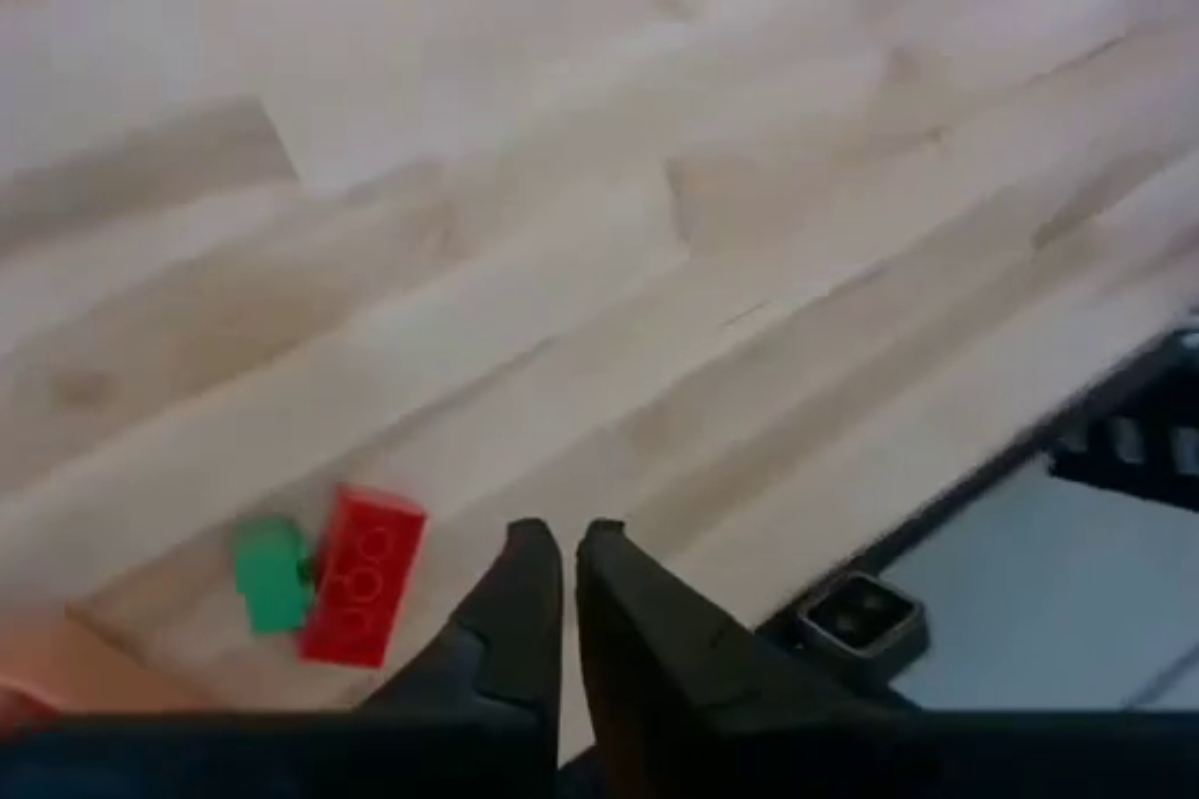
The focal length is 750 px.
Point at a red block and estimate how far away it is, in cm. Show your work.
Location: (373, 533)
Endpoints: (339, 663), (385, 495)
Size in pixels = √((385 − 339)² + (663 − 495)²) = 174 px
Real size ≈ 6.6 cm
Distance = focal length × real size ÷ size in pixels = 750 × 6.6 ÷ 174 = 28.4 cm
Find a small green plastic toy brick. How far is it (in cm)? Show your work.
Location: (271, 552)
Endpoints: (264, 518), (280, 631)
Size in pixels = √((280 − 264)² + (631 − 518)²) = 114 px
Real size ≈ 4.2 cm
Distance = focal length × real size ÷ size in pixels = 750 × 4.2 ÷ 114 = 27.6 cm
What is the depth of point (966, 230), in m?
0.39
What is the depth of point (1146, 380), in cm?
46.5
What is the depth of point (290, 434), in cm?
28.1
